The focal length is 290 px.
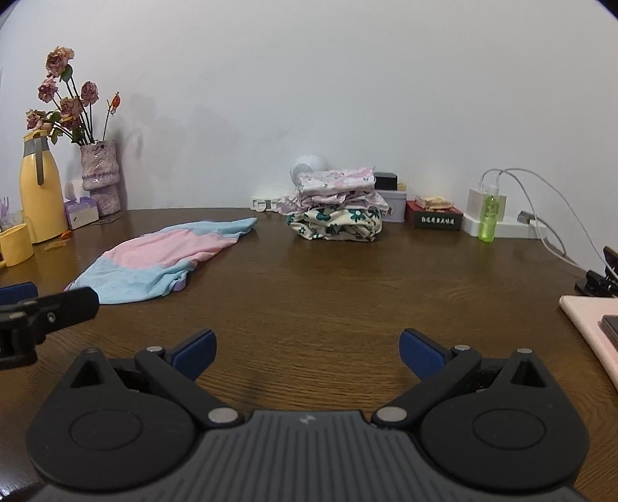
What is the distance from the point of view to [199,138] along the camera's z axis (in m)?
0.677

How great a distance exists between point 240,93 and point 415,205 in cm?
49.4

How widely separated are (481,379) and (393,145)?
606 millimetres

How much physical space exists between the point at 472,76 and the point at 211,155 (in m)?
0.675

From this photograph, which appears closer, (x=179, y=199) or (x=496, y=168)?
(x=496, y=168)

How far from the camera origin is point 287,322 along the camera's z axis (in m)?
0.268

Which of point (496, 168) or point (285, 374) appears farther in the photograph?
point (496, 168)

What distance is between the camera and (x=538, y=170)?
1.652ft

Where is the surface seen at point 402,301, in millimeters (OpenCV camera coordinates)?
(99, 43, 296)

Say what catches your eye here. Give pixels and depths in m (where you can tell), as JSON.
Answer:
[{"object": "white cables", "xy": [532, 203]}, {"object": "green bottle", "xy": [488, 217], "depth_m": 0.462}]

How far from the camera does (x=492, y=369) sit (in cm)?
7.4

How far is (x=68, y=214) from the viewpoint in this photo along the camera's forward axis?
1.960 ft

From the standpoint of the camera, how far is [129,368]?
0.242ft

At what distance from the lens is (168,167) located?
28.69 inches

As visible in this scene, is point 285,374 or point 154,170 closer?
point 285,374

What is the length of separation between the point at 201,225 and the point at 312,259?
0.223m

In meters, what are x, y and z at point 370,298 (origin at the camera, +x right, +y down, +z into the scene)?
(0.065, 0.040, 0.303)

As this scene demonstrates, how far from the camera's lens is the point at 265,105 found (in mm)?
612
